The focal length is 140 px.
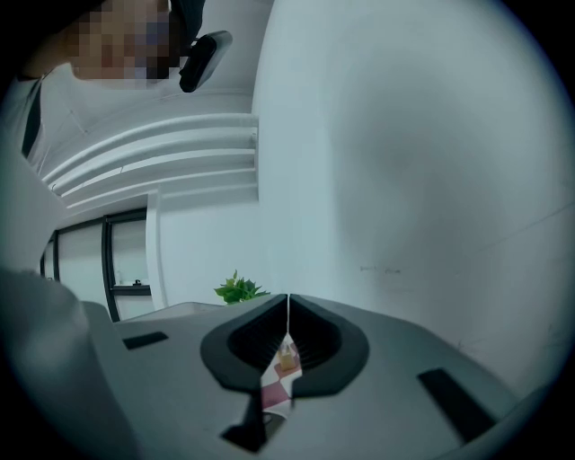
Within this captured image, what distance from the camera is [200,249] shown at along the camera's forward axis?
0.958m

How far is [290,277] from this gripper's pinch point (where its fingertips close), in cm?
45.1

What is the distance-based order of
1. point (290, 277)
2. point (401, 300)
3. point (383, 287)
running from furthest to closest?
1. point (290, 277)
2. point (383, 287)
3. point (401, 300)

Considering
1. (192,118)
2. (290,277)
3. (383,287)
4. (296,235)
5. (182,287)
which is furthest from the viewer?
(182,287)

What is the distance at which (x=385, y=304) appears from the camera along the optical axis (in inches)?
5.52

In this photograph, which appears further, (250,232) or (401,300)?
(250,232)

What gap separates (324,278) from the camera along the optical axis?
0.284 m

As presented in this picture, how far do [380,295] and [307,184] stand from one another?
26.0 centimetres

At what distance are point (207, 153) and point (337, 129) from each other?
3.933ft

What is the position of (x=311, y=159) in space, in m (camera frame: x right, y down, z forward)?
(0.051, -0.147, 0.276)

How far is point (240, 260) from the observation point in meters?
1.037

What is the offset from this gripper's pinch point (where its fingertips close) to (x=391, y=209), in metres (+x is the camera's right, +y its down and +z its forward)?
(0.123, -0.072, 0.024)

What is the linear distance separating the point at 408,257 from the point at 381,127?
0.150m

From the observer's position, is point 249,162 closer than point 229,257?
No

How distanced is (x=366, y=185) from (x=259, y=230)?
1.035m

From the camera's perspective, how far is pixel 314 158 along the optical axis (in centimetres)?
26.6

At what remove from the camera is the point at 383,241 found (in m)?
0.145

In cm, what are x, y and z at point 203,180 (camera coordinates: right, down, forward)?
(-75.5, -41.5, 106.0)

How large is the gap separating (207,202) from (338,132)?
45.24 inches

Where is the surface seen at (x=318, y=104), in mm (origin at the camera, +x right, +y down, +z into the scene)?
(60, -242, 211)

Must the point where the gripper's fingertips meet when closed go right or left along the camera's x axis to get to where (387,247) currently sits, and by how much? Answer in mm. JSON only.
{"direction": "right", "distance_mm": 126}

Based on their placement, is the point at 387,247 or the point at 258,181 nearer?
the point at 387,247

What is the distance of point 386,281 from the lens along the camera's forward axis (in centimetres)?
14.1

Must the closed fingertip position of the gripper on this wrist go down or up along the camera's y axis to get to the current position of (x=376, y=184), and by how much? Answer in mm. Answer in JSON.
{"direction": "up", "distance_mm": 104}

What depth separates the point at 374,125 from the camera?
125mm

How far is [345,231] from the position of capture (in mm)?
209

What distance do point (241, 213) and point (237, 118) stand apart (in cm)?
72.0
